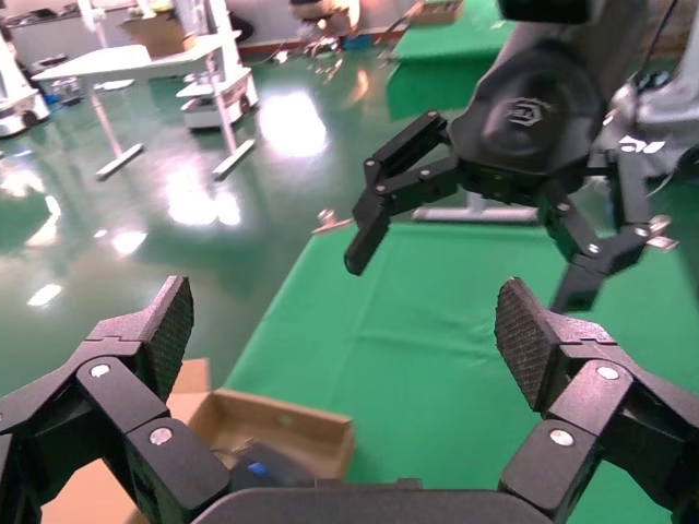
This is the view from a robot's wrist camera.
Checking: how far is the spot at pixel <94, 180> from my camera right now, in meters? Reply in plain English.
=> I'd estimate 3.41 meters.
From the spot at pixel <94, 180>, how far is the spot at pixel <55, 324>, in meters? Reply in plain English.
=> roughly 1.70 meters
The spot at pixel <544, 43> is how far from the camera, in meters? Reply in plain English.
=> Around 0.27 meters.
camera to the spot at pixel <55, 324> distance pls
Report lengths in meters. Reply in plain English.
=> The spot at pixel <55, 324> sits about 2.07 meters away.
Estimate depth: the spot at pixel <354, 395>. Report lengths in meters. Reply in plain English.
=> Approximately 0.60 meters.
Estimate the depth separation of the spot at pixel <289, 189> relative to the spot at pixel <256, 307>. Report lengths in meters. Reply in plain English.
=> Close to 0.87 meters.
